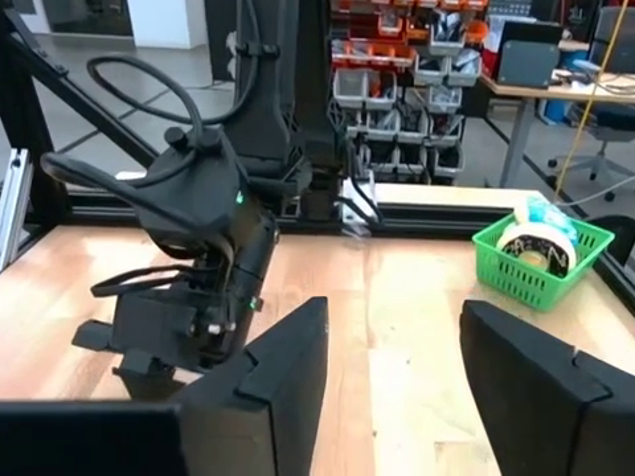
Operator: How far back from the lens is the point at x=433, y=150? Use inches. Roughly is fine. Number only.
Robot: 84
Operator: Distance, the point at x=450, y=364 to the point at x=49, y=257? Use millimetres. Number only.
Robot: 483
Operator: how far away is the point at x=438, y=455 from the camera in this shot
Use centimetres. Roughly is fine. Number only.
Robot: 31
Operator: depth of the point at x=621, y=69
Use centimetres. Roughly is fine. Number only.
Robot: 234
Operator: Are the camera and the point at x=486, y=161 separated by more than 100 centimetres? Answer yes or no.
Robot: yes
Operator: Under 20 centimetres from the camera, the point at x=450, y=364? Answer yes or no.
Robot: no
